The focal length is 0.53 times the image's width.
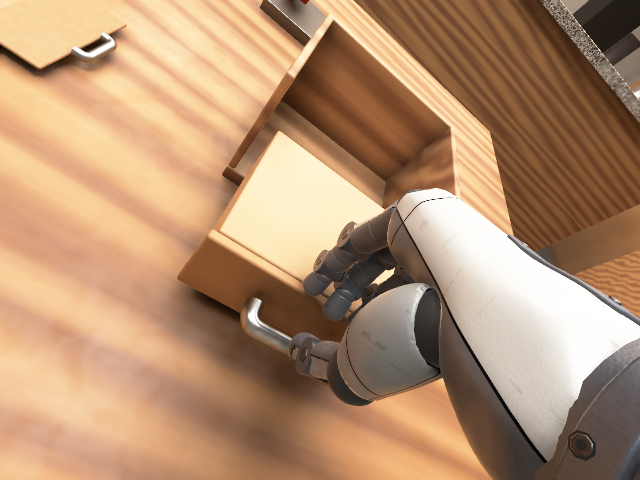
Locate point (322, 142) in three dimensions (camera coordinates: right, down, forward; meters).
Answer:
(0.003, -0.116, 0.414)

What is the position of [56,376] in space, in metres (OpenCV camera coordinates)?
(-0.140, 0.073, 0.185)

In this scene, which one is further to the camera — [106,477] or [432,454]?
[432,454]

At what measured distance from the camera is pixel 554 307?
0.071m

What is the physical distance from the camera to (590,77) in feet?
5.522

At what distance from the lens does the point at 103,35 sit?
29.9cm

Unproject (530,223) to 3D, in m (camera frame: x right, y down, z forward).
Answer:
(1.431, -0.112, 2.359)

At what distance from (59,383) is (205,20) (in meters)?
0.415

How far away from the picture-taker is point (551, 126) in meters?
1.883

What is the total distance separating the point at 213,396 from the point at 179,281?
8.2cm

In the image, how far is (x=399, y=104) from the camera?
14.93 inches

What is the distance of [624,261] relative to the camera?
2.094 metres

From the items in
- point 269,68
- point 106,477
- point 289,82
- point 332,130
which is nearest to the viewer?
point 106,477

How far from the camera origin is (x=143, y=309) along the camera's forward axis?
0.739 feet

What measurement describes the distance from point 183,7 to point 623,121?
2237 millimetres

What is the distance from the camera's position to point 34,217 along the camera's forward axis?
0.703ft

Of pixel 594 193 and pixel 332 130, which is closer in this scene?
pixel 332 130

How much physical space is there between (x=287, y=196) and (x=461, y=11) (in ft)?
6.038

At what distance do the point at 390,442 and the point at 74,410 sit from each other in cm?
22.8

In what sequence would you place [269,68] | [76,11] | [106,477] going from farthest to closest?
1. [269,68]
2. [76,11]
3. [106,477]

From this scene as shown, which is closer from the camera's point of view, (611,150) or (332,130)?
(332,130)

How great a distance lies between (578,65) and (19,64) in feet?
7.028

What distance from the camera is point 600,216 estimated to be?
2.207 m
